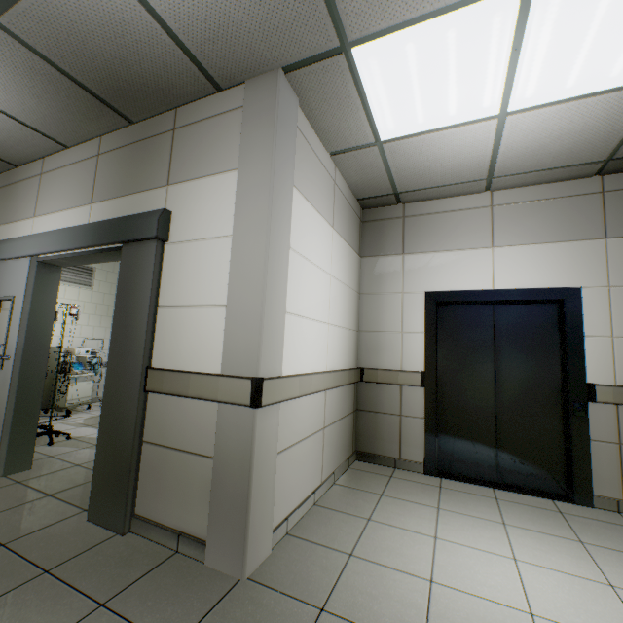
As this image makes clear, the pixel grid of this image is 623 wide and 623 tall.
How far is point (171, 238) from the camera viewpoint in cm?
245

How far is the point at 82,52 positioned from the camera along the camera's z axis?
2145 millimetres

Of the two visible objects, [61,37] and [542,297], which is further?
[542,297]

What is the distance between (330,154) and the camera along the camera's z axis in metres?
3.14

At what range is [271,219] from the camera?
6.80 feet

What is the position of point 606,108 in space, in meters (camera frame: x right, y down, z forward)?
(2.27, -1.56, 2.39)

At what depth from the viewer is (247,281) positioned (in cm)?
206

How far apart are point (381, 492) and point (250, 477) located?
1744mm

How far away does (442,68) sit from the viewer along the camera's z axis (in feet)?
7.00

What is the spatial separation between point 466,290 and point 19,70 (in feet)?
14.6

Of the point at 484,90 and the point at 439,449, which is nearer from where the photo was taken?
the point at 484,90

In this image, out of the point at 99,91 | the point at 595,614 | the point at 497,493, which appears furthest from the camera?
the point at 497,493

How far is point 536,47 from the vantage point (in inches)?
77.0

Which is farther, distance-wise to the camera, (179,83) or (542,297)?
(542,297)

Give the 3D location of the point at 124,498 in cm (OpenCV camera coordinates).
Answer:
(-131, 131, 219)

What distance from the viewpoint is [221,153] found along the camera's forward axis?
2.35 metres

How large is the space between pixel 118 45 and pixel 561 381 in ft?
15.7

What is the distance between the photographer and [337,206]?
11.0 feet

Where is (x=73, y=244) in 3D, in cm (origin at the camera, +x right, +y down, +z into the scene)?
(-212, -59, 278)

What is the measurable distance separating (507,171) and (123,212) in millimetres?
3800

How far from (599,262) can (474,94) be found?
86.9 inches

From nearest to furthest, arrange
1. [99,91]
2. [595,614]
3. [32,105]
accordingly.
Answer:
[595,614], [99,91], [32,105]

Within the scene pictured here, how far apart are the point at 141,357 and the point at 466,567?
2.62 metres
